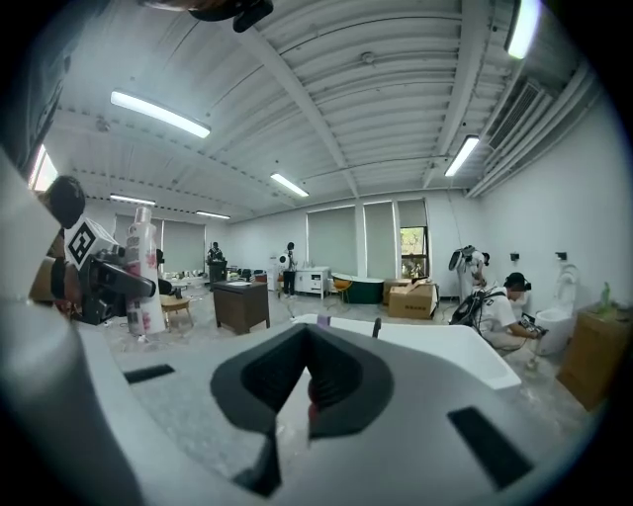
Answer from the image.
**Question:** Which would the camera see as farther away: pixel (x=368, y=131) or pixel (x=195, y=171)?
**Answer:** Pixel (x=195, y=171).

**Question:** What's the front-to-back distance from pixel (x=354, y=139) to pixel (x=427, y=269), relative to the camera?
**Answer:** Around 4.5 ft.

**Question:** What's the 3D distance pixel (x=363, y=147) to pixel (x=195, y=171)?
**Answer:** Around 10.1 ft.

**Question:** Measured from the camera, is pixel (x=363, y=147) farther than pixel (x=399, y=190)? (yes/no)
**Answer:** No.

**Question:** Along the viewing direction, how far away is pixel (x=421, y=288)?
**Answer:** Around 7.0 ft.

